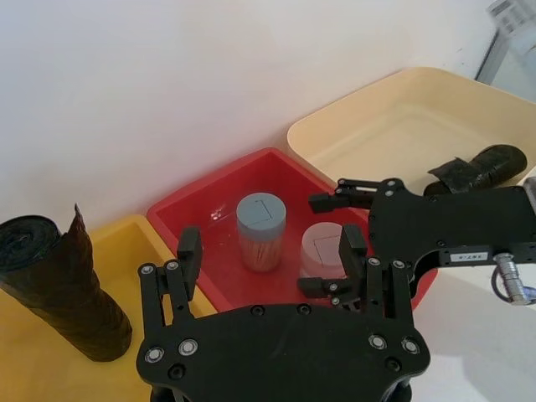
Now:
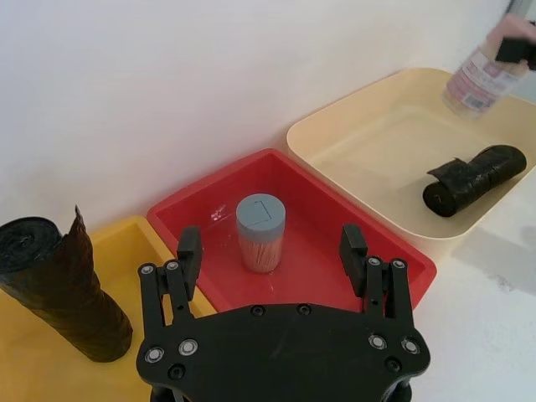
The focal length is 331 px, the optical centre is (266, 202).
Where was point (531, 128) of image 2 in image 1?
[532, 127]
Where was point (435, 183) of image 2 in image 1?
[436, 183]
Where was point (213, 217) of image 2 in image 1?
[213, 216]
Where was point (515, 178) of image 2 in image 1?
[515, 178]
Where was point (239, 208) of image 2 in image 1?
[239, 207]
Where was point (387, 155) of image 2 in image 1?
[387, 154]
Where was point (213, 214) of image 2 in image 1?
[213, 214]
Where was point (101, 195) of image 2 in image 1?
[101, 194]
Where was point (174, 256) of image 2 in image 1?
[174, 256]
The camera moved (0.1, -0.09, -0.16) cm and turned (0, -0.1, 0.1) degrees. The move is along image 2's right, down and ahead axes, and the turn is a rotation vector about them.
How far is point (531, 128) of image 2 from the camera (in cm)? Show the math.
Same point in image 1: (532, 127)
Lens distortion: small
Without the rotation = (532, 127) rotated by (0, 0.1, -0.1) degrees = (533, 126)
Shift in x = 533 - 531 = 2 px, too small to triangulate
Estimated depth ≈ 48.8 cm
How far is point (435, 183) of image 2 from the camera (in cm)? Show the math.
Same point in image 1: (436, 183)
Lens distortion: small
Without the rotation = (436, 183) rotated by (0, 0.1, -0.1) degrees = (437, 183)
Shift in x = 437 - 435 = 2 px, too small to triangulate
Estimated depth ≈ 43.7 cm
